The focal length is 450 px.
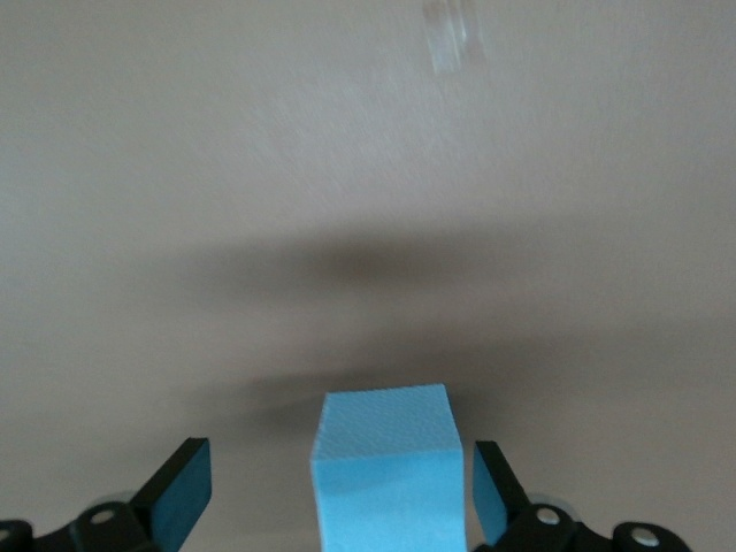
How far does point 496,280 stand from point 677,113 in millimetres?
107

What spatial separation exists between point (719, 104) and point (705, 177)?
0.103 feet

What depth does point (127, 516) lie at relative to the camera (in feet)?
0.34

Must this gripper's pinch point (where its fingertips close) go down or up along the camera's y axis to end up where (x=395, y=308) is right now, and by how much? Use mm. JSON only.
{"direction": "up", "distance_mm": 49}

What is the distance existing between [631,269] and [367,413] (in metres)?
0.14

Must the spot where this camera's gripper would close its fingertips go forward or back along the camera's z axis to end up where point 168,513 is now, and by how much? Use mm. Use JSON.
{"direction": "back", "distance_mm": 45}

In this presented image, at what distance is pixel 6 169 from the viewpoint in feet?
0.67

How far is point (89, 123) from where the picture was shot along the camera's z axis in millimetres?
198

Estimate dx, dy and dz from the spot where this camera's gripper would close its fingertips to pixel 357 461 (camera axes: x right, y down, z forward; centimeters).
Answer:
(0.5, 0.6, 0.3)

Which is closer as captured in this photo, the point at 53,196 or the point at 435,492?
the point at 435,492

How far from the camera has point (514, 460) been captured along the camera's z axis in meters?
0.23

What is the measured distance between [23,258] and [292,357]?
137mm

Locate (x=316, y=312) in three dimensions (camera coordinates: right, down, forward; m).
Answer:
(-0.026, 0.015, 0.216)

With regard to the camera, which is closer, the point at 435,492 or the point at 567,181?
the point at 435,492

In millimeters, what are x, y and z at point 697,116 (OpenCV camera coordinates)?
(144, -73, 195)

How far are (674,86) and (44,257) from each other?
0.30m

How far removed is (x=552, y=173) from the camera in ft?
0.66

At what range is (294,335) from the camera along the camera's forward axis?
0.717ft

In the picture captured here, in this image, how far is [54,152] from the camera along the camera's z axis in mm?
201

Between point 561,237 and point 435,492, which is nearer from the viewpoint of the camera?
point 435,492

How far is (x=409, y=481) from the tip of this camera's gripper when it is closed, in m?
0.03

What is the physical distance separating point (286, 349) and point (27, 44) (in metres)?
0.17

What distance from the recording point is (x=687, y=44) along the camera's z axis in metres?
0.19

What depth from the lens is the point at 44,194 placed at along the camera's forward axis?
0.20m

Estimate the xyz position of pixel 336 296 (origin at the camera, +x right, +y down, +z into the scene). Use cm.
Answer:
(-1.7, 0.7, 21.4)
